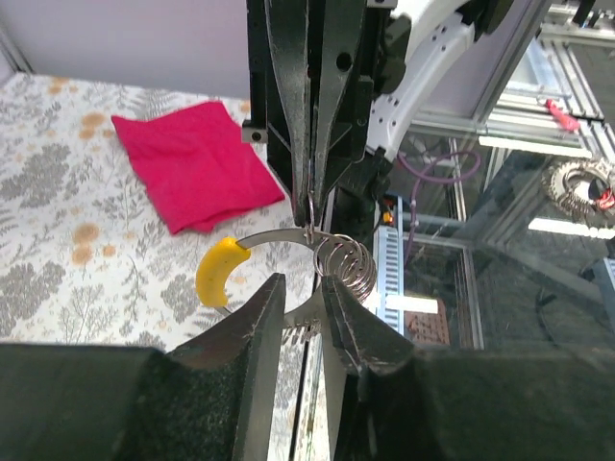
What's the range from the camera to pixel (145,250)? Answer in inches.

About 22.5 inches

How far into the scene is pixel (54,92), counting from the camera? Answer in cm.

About 77.1 centimetres

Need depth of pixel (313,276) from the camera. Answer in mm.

About 565 millimetres

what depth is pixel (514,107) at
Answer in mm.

About 839 millimetres

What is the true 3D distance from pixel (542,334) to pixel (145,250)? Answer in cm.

About 60.1 centimetres

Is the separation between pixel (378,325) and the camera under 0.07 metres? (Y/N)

N

